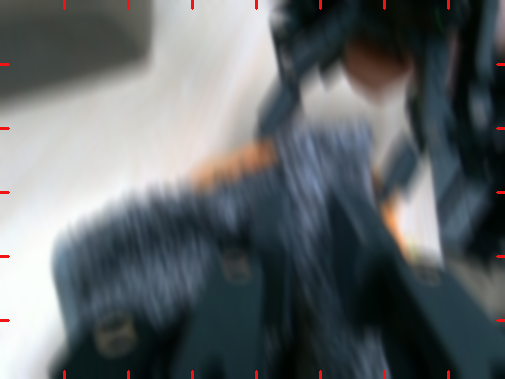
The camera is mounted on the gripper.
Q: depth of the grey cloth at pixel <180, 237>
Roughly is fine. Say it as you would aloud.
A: Ten centimetres.
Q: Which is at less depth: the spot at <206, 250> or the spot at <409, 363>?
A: The spot at <409, 363>.
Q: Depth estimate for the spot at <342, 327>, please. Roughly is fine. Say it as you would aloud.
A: Nine centimetres.
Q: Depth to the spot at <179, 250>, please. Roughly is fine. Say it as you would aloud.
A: Ten centimetres.
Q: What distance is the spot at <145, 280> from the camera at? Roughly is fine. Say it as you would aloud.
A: Ten centimetres.
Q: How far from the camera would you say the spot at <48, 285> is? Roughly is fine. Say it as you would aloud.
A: Twenty centimetres.
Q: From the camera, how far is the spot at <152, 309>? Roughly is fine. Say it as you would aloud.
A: Ten centimetres.
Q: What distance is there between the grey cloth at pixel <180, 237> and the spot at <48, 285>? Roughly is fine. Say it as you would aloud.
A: Thirteen centimetres.
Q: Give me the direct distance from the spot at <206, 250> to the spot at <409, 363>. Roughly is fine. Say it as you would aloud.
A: Six centimetres.
